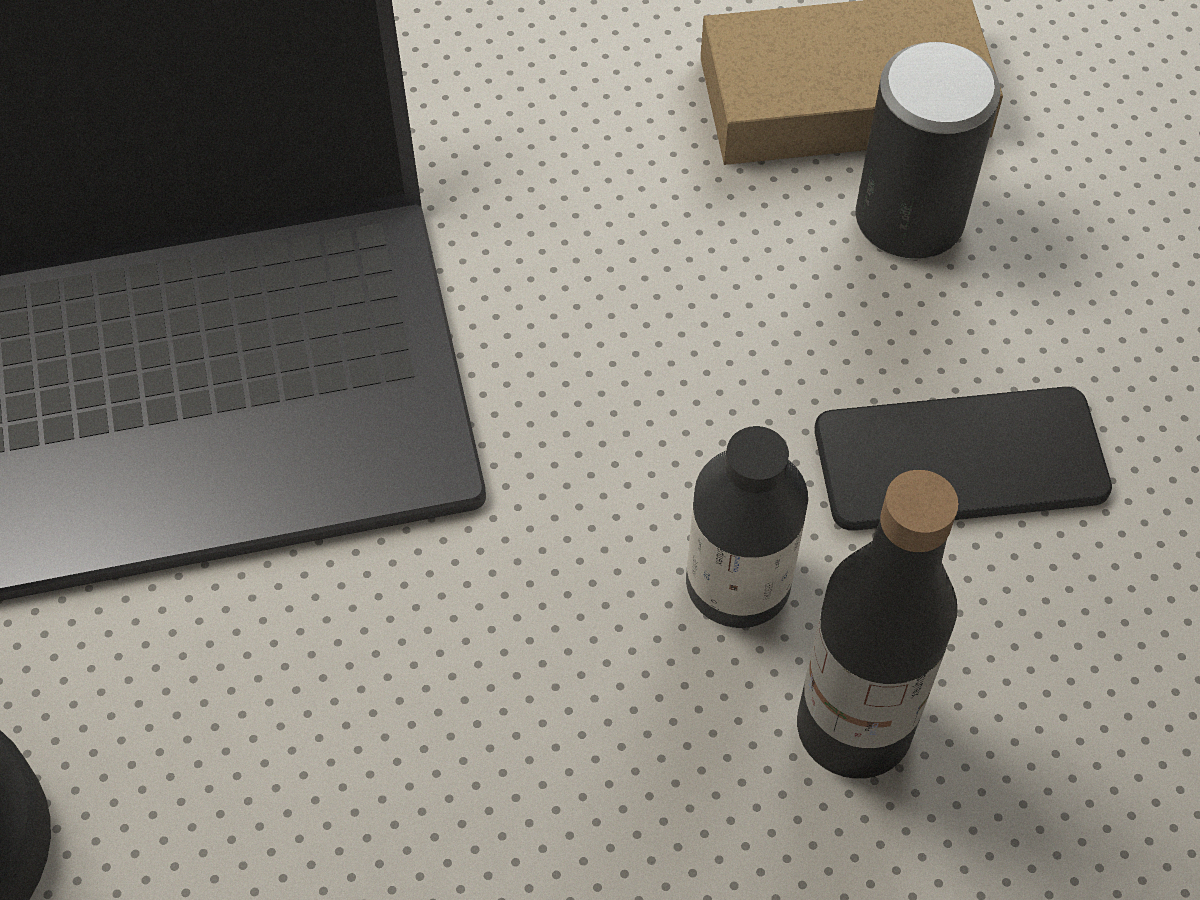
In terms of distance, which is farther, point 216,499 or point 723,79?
point 723,79

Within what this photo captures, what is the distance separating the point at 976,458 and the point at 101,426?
48.4cm

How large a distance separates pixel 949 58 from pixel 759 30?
6.27 inches

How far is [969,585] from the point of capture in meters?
1.049

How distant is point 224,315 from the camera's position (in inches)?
44.14

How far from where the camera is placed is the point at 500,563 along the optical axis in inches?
41.49

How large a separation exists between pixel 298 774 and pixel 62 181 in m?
0.369

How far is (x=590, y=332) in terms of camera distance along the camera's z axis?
1.133m

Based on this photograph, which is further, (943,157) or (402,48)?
(402,48)

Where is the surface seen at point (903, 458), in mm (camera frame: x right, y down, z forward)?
(168, 5, 1081)

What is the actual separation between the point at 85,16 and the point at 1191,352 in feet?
2.121

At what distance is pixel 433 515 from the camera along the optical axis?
1.064 m

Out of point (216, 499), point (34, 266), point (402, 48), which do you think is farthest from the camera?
point (402, 48)

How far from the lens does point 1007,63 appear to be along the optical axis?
1.244 metres

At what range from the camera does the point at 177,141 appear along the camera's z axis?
1105mm

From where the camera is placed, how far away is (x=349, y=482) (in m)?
1.066

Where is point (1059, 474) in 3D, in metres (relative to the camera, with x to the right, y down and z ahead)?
(0.253, 0.013, 1.076)
